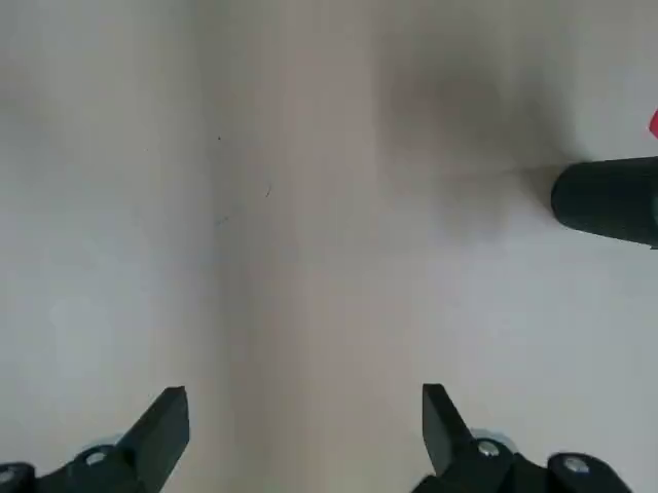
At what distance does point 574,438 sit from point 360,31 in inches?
26.80

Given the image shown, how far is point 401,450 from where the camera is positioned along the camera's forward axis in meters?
0.622

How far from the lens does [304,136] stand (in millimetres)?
541

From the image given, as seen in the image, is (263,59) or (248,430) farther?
(248,430)

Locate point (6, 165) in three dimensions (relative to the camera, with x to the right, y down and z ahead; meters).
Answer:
(-0.451, -0.115, 0.550)

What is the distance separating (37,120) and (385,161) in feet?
1.570

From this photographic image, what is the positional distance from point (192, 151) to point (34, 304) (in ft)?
1.089

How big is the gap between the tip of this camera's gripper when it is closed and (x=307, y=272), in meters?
0.420

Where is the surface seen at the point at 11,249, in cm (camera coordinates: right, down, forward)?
(-46.0, 0.1, 57.0)

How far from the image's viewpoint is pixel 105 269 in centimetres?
57.5

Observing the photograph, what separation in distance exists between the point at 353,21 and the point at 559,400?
2.057 feet

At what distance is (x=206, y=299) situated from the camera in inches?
22.92

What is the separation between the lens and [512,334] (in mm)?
589

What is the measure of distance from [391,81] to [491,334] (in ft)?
1.277

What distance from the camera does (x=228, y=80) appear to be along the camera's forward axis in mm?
529

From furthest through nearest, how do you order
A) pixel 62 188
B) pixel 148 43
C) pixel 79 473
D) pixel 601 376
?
pixel 601 376, pixel 62 188, pixel 148 43, pixel 79 473

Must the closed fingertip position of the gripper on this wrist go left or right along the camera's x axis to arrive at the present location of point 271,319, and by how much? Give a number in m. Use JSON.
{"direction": "left", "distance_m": 0.078}

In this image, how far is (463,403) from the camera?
608mm

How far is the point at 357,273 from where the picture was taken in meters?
0.574

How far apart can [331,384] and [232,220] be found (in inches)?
11.29

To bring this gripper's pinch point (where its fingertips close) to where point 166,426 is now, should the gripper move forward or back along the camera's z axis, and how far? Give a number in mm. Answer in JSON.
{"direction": "back", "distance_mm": 33}

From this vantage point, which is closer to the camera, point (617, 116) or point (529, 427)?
point (617, 116)

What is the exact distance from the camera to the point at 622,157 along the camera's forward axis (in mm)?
542

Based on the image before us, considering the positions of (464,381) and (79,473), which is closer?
(79,473)

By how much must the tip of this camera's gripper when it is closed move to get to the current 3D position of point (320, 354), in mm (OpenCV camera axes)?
(-7, 105, 440)

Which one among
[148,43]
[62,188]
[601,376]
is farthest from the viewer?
[601,376]

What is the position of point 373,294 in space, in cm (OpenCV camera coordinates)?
(6.3, 6.7, 57.9)
